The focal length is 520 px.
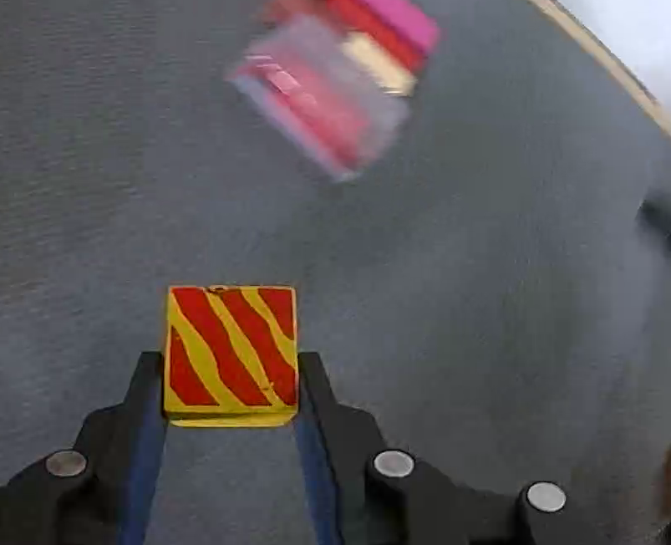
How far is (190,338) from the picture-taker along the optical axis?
10.9 cm

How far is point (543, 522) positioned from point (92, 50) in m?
0.222

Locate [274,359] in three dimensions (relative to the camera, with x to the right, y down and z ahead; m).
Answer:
(-0.013, 0.019, 0.113)

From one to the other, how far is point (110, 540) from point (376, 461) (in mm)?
46

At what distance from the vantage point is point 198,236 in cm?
19.5

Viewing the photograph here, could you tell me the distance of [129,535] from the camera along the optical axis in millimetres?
70

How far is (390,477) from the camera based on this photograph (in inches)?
3.23

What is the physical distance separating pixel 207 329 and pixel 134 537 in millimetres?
51

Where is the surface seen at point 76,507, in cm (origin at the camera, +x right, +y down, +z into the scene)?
(-3.9, 3.9, 6.8)

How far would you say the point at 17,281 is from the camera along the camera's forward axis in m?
0.151

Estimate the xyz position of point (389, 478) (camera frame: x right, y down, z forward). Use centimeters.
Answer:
(1.0, 3.5, 8.2)

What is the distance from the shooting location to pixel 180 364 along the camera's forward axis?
0.107 metres

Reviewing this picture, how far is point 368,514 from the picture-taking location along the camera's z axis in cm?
7.8

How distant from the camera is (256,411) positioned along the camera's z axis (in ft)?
0.353

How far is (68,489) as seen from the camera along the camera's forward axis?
0.068m
